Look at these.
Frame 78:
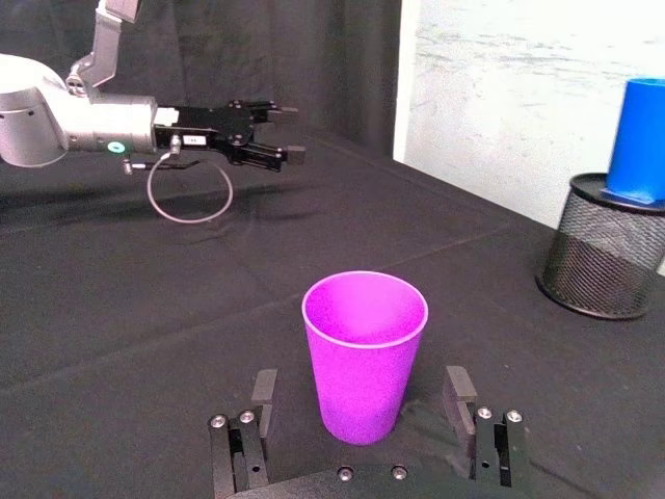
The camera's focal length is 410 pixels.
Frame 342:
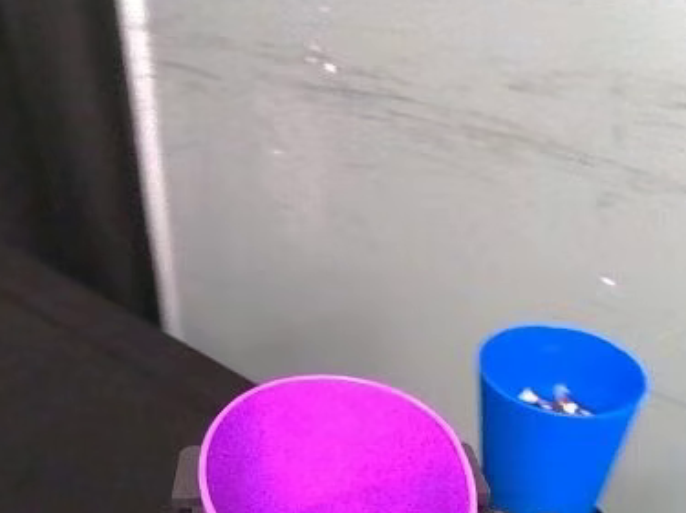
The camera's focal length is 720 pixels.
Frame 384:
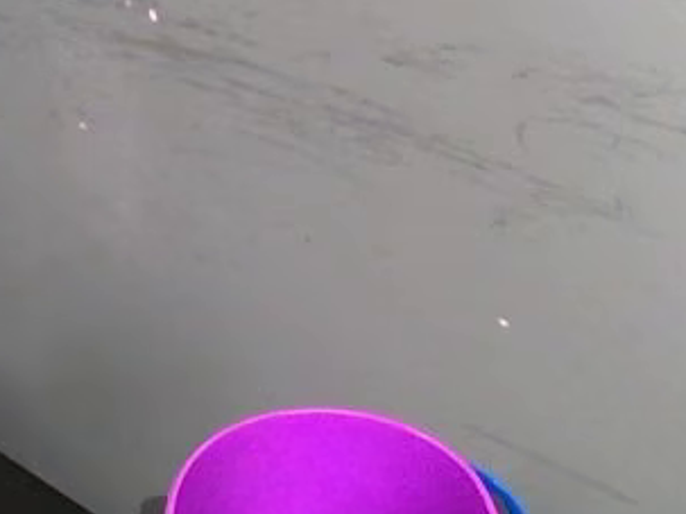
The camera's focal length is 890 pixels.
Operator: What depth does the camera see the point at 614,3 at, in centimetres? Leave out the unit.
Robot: 48.8
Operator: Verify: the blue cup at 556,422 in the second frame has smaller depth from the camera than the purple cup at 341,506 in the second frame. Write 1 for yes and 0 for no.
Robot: 0
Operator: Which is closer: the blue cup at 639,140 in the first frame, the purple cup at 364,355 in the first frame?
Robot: purple cup
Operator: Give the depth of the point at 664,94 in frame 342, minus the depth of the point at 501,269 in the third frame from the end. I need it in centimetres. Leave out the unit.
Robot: 15.3
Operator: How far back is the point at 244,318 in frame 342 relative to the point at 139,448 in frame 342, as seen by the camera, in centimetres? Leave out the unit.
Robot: 52.0
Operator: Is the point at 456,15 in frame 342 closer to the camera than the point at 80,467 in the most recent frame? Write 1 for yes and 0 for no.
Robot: 1
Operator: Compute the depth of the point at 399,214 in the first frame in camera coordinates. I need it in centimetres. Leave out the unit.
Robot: 51.4
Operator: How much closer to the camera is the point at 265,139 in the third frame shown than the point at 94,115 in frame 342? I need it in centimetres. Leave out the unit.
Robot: 27.1
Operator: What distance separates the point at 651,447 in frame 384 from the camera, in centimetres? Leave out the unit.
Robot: 56.8
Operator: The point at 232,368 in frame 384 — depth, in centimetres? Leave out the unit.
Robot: 75.8
